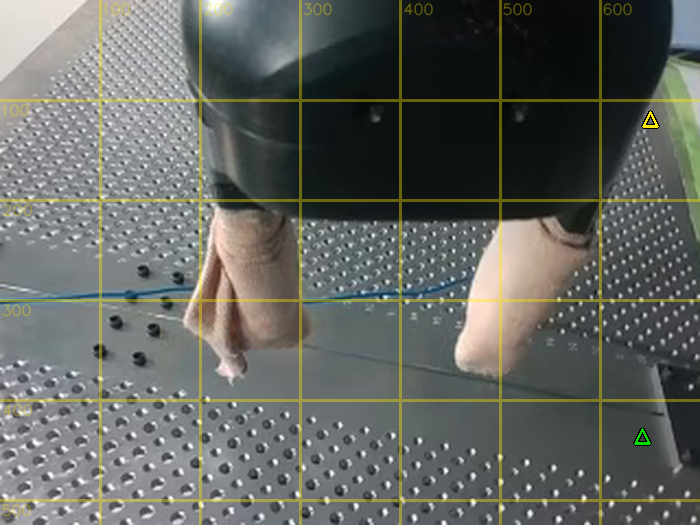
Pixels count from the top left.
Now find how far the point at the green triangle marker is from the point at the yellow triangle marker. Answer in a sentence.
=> The straight-line distance between the point at the yellow triangle marker and the point at the green triangle marker is 52.6 cm.
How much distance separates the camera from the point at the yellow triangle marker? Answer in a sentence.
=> The photo places the point at the yellow triangle marker at a depth of 89.0 cm.
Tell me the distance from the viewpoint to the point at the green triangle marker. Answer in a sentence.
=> From where the picture was taken, the point at the green triangle marker is about 51.4 cm away.
